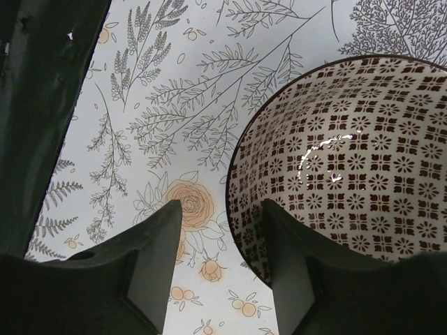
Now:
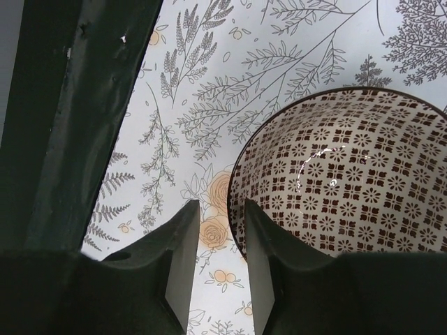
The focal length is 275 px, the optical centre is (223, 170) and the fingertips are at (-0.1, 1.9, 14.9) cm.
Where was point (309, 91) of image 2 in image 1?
[266, 96]
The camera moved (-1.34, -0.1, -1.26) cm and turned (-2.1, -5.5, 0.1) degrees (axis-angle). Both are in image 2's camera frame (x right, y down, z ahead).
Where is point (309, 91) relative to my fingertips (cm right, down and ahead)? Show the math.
In image 1: (266, 96)
Lens distortion: small
With the camera's turn undone = (266, 96) rotated by (2.1, 5.5, -0.1) degrees = (294, 83)
Shift in x = 294 - 309 = -15 px
Pixels from centre = 294 - 223 = 71 px
Depth = (focal length * move right - pixels from centre * move ahead) / shift = (275 * (-1.34) - 71 * (-1.26)) / (-15) = (-368.5 - (-89.46)) / (-15) = -279.04 / (-15) = 18.6 cm
Right of the camera = (x - centre x) * depth / focal length = (309 - 223) * 18.6 / 275 = 5.8 cm
Down from the camera = (y - centre y) * depth / focal length = (91 - 170) * 18.6 / 275 = -5.3 cm
Offset = (right, down, depth) - fingertips = (5.8, -5.3, 18.6) - (-0.1, 1.9, 14.9) = (5.9, -7.2, 3.7) cm
Between the fingers? no
